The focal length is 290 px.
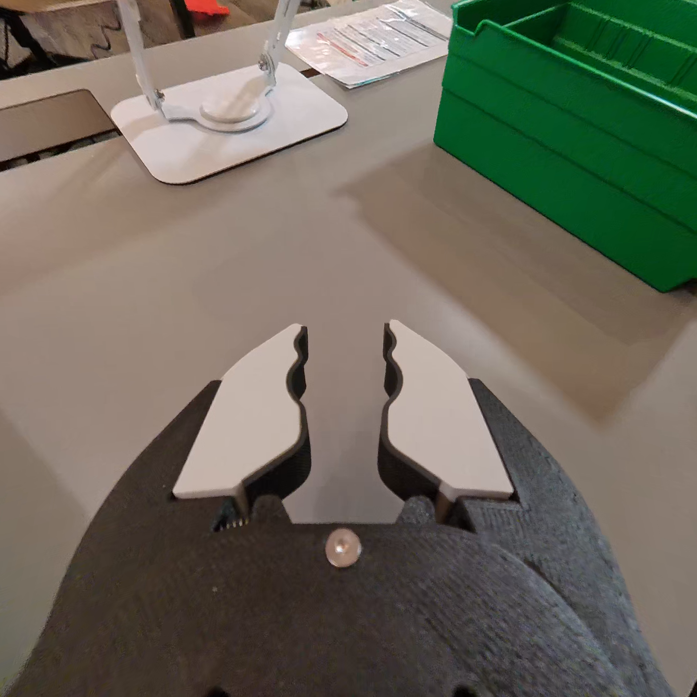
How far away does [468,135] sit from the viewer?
288 mm

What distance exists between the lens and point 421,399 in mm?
86

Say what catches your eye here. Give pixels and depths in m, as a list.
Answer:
- grey tabletop (188,264): 0.238 m

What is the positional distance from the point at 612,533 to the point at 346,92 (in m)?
0.499

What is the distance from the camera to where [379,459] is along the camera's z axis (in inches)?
3.19

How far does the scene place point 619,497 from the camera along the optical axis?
0.175 meters

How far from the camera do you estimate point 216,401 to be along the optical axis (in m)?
0.085

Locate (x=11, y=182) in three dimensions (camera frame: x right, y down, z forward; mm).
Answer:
(-311, -153, 270)

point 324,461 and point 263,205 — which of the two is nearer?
point 324,461

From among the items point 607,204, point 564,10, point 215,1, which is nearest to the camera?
point 607,204

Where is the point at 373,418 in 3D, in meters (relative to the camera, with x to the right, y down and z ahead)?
(0.016, 0.046, 0.190)

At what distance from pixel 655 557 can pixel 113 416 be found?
0.326 meters

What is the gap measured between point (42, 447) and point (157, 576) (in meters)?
0.198

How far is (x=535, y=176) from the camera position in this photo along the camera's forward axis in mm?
264

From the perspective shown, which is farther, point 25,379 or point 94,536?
point 25,379

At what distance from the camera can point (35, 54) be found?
1.314 meters

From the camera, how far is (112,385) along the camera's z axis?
19.1 centimetres

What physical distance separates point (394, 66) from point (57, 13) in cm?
323.1
